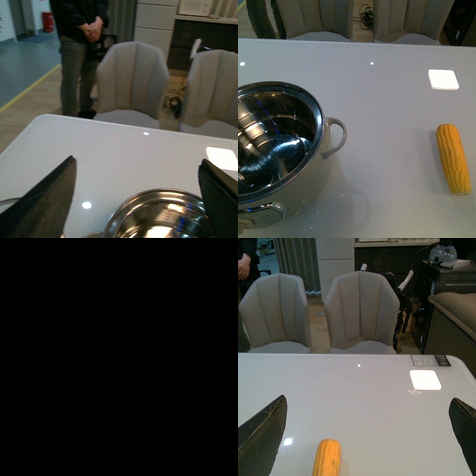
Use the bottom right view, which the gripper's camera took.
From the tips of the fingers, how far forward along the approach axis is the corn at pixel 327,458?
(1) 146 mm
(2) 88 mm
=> (1) 146 mm
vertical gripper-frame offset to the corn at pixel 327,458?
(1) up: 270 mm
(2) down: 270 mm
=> (2) down: 270 mm
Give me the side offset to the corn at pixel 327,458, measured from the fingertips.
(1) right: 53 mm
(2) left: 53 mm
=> (2) left: 53 mm
